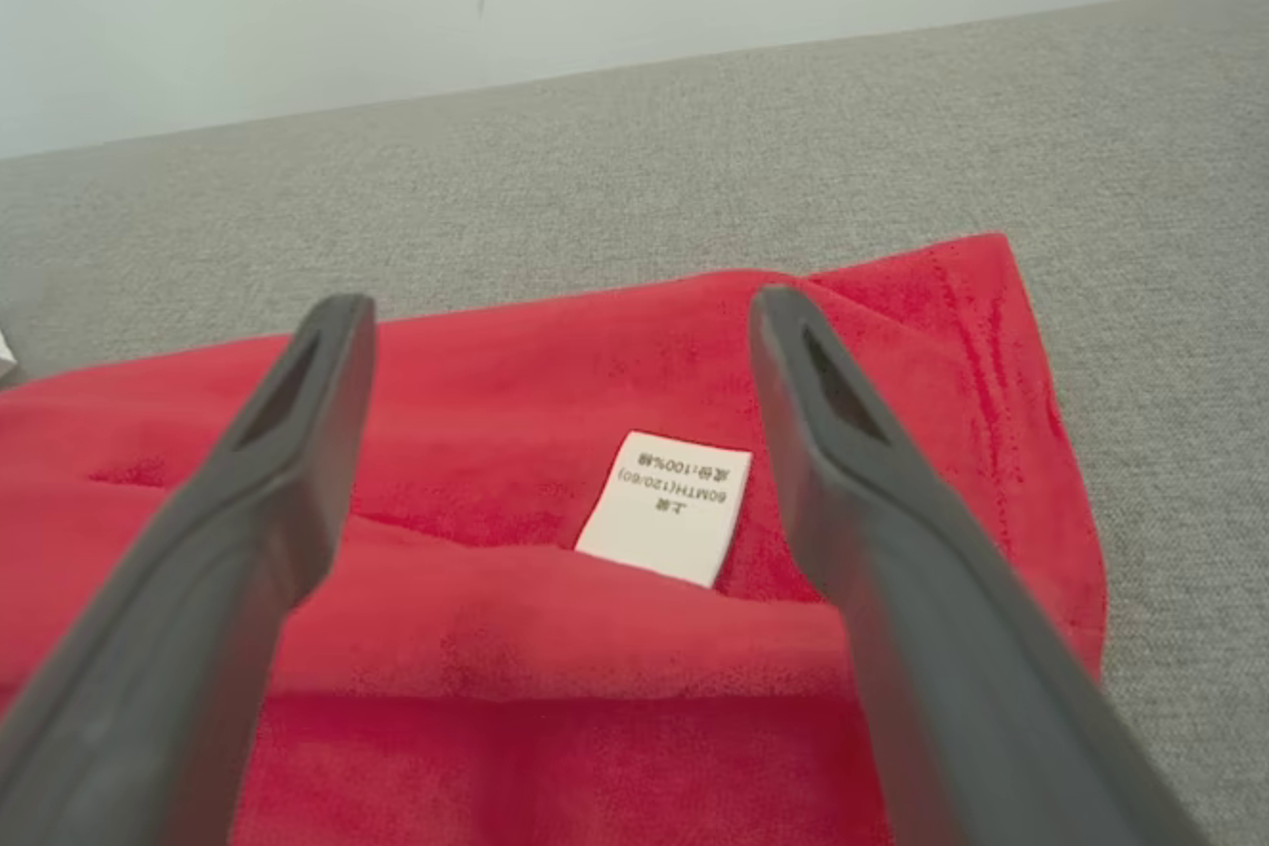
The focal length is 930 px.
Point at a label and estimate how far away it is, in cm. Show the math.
Position in the image: (672, 506)
Edges: (605, 485), (736, 522)
Apparent size = sqrt((736 - 605)^2 + (522 - 485)^2) = 136 px
Actual size ≈ 2.8 cm
Distance from the camera = focal length * actual size / apparent size = 930 * 2.8 / 136 = 19.1 cm
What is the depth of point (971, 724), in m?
0.06
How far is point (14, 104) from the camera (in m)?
0.66
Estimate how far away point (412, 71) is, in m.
0.62
